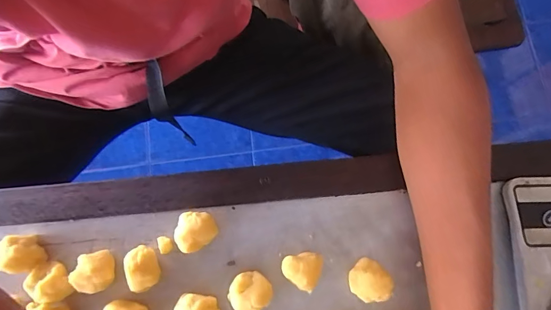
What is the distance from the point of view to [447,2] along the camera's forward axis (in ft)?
1.036

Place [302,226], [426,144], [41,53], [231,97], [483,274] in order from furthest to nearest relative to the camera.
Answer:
[231,97], [41,53], [302,226], [426,144], [483,274]

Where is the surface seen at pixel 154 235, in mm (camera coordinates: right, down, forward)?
(-115, 77, 365)

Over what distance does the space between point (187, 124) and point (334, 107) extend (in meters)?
0.643

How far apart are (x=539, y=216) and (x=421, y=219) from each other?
4.71 inches

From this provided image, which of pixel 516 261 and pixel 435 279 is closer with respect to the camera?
pixel 435 279

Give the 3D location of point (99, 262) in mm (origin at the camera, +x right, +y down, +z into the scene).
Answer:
(-154, 94, 339)

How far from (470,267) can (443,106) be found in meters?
0.127

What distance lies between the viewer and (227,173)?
36.6 centimetres

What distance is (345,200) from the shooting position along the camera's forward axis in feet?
1.202

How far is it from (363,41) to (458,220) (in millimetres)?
343

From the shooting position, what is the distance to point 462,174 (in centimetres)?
29.9

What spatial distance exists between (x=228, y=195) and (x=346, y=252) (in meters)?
0.124

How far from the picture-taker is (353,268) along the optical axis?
34.3 centimetres

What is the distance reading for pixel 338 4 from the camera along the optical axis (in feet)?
1.842

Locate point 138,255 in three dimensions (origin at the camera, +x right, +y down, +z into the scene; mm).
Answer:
(-120, 88, 336)

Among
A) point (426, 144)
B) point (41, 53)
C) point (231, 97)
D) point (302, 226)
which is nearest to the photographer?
point (426, 144)

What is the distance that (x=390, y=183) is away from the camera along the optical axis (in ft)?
1.202

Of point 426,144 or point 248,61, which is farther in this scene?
point 248,61

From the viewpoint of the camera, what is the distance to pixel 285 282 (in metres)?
0.352

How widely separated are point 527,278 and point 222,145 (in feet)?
2.824

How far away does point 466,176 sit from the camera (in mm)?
299

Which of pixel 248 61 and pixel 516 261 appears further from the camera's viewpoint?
pixel 248 61
